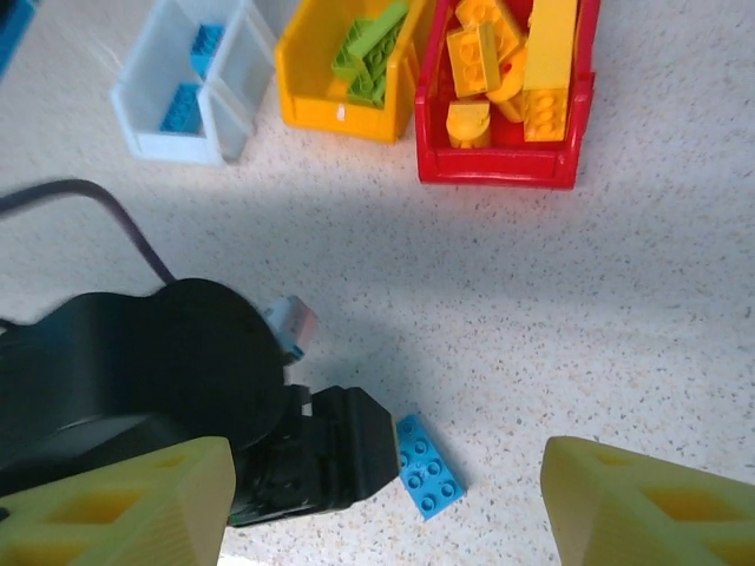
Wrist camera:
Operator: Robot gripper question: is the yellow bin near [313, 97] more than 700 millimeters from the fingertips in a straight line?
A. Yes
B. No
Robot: B
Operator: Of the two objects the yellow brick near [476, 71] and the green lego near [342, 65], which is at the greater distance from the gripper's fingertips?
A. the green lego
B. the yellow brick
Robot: A
